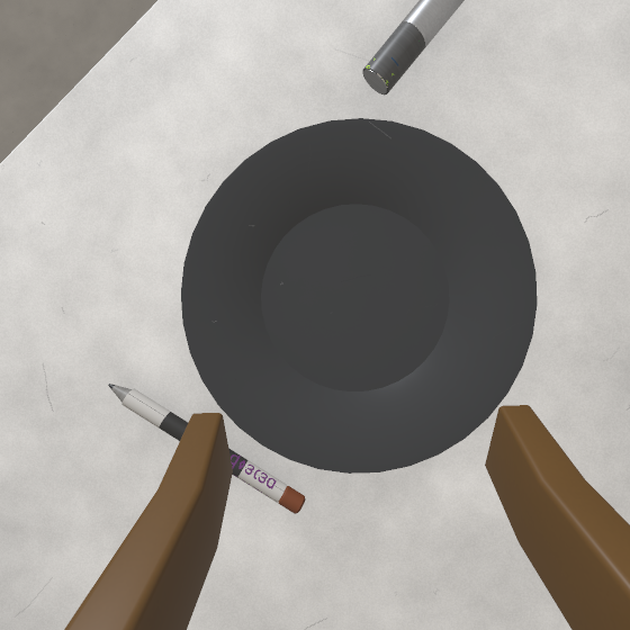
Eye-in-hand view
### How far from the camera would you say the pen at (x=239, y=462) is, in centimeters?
19.2 centimeters

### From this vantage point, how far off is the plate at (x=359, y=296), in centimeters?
19.0 centimeters

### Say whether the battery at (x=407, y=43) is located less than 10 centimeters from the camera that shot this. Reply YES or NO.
NO

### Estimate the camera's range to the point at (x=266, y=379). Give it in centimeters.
18.8 centimeters

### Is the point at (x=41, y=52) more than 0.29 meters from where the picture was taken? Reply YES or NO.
YES

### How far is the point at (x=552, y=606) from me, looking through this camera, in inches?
7.6 inches

